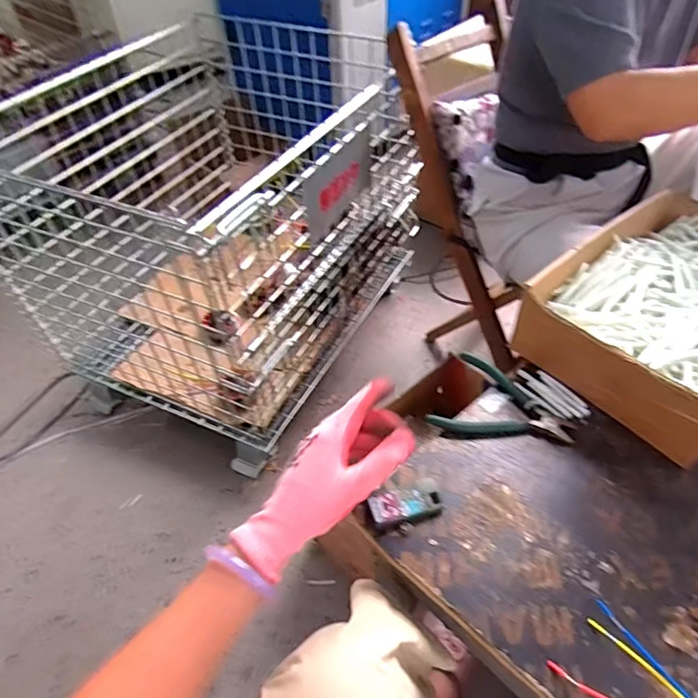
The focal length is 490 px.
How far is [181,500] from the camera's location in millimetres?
1086

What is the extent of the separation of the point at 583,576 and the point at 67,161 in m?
1.22

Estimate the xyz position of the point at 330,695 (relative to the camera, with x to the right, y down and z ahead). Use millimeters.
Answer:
(-13, 239, 306)

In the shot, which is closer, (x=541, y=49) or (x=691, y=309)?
(x=691, y=309)

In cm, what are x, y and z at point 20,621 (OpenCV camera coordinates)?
(-63.6, 53.4, 92.6)

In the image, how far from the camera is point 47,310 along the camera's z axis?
3.803 feet

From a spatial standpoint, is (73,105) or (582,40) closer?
(582,40)

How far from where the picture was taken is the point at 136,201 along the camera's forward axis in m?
1.34

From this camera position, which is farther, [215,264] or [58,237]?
[58,237]

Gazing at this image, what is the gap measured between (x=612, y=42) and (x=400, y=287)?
2.893 ft

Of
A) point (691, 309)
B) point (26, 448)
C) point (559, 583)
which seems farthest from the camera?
point (26, 448)

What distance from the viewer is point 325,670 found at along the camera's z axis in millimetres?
318

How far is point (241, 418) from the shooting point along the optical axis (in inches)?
40.97

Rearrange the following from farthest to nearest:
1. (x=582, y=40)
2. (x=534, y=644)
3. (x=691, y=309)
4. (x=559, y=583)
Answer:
(x=582, y=40) > (x=691, y=309) > (x=559, y=583) > (x=534, y=644)

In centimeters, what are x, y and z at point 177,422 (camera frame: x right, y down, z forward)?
(-40.5, 18.7, 119.2)

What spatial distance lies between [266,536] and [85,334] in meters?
1.04

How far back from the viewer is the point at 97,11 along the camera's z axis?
6.820ft

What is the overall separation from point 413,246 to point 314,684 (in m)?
1.44

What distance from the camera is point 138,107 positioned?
127.6 centimetres

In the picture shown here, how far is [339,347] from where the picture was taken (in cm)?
124.6

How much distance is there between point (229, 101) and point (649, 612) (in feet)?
4.98

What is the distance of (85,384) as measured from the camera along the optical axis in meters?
1.34

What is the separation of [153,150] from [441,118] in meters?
0.72
